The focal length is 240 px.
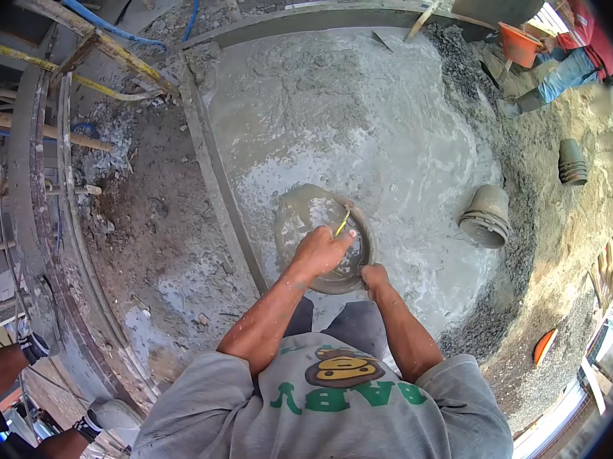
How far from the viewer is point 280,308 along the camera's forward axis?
32.5 centimetres

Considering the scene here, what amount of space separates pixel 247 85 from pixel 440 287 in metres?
1.388

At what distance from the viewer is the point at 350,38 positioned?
895mm

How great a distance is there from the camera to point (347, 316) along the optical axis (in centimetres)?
72.9

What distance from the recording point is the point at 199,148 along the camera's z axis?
82.4cm

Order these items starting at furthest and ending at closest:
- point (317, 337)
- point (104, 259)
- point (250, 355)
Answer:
1. point (104, 259)
2. point (317, 337)
3. point (250, 355)

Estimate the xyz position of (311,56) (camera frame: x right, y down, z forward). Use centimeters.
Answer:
(3.5, -83.9, 91.9)

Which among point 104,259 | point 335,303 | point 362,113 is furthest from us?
point 104,259

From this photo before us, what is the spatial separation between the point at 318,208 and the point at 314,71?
745 millimetres

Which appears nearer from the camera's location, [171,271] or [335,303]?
[335,303]

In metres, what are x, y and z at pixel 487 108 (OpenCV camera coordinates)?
(1.008, -0.661, 0.888)

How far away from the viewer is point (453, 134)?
38.16 inches

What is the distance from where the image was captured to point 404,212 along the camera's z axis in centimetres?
105.2

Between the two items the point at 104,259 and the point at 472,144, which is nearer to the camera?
the point at 472,144

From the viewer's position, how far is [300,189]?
2.235 feet

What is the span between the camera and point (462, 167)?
998 mm

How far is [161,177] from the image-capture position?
1167 millimetres

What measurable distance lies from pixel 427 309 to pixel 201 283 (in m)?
1.254

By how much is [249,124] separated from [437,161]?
0.908 meters

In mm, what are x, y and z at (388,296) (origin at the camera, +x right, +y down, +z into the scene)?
(168, 137, 453)

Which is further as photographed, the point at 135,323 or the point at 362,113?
the point at 135,323

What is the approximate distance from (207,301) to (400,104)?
1.480m

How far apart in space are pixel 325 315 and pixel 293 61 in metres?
1.218
